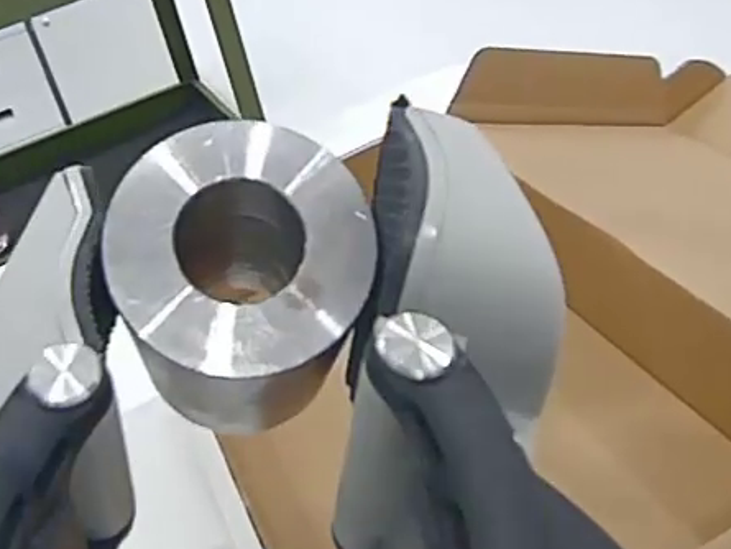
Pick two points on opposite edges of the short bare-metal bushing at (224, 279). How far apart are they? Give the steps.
Physical size: about 3.8 cm
Opposite edges: (130, 328), (367, 207)
Apparent size = sqrt((367 - 130)^2 + (328 - 207)^2) = 266 px
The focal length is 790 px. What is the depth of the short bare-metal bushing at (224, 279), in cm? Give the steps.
Depth = focal length * physical size / apparent size = 790 * 3.8 / 266 = 11.3 cm
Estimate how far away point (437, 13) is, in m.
2.460
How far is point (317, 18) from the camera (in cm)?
271.9
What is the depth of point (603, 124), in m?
0.558
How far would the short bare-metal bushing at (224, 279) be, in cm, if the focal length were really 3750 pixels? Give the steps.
Depth = focal length * physical size / apparent size = 3750 * 3.8 / 266 = 53.6 cm
